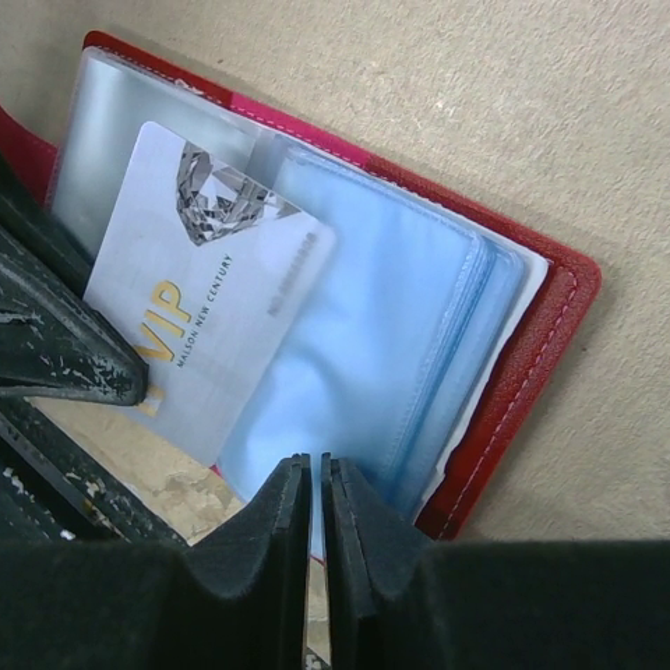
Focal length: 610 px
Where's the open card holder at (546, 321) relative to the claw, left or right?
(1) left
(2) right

2

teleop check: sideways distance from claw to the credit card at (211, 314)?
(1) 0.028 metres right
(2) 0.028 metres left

2

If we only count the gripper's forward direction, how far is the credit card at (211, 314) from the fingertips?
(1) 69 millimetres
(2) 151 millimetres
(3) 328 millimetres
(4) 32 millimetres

4

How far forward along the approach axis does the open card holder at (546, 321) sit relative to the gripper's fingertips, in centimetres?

0.7 centimetres

